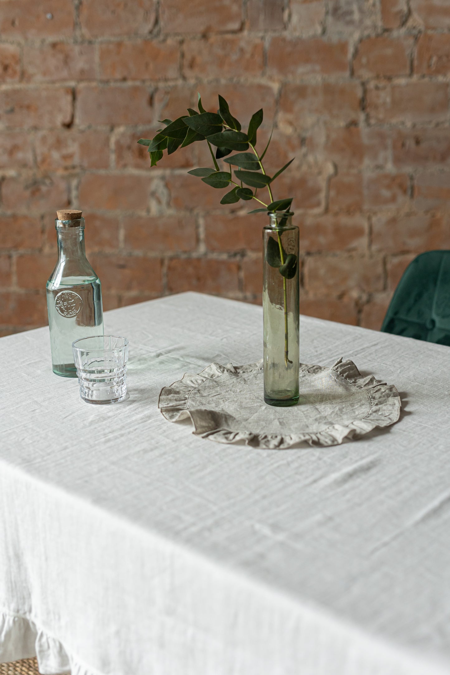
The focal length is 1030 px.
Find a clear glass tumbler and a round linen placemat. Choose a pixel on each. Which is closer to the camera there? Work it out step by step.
Clear glass tumbler: pixel (101, 368), depth ≈ 158.9 cm
Round linen placemat: pixel (281, 427), depth ≈ 141.8 cm
Depths: 141.8 < 158.9
Answer: round linen placemat
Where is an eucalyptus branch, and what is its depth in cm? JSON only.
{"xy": [245, 171], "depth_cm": 140.5}
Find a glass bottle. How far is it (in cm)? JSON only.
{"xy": [280, 311], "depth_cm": 146.1}
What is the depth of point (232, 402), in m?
1.510
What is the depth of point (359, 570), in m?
1.113
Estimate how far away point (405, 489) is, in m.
1.254
